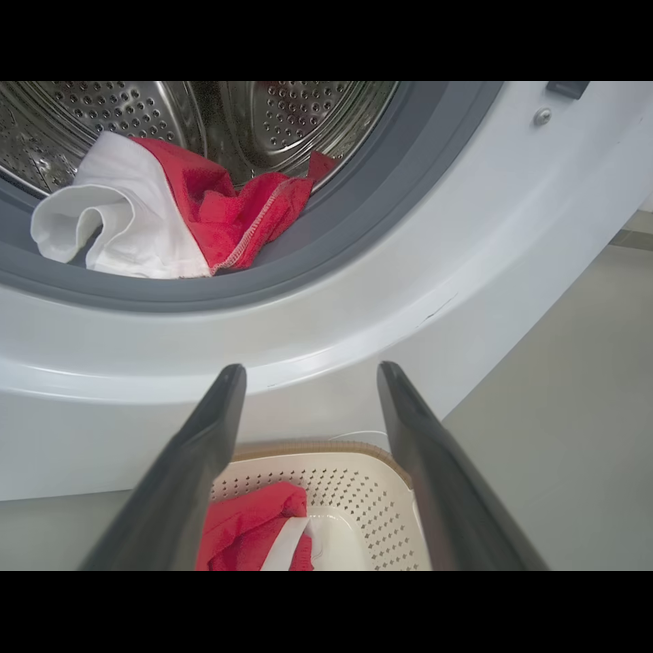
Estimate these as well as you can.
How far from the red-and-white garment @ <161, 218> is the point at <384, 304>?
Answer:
around 17.0 cm
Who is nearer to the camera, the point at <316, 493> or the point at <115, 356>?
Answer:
the point at <115, 356>
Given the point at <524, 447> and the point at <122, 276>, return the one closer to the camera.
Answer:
the point at <122, 276>
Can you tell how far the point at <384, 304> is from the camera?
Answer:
around 26.2 cm
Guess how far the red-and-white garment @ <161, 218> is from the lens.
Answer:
around 21.8 cm
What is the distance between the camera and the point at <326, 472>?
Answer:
around 39.4 cm
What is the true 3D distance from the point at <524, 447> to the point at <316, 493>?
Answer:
around 40.2 cm
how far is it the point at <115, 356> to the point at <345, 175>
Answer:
around 20.9 cm
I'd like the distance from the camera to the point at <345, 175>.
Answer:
around 19.6 cm
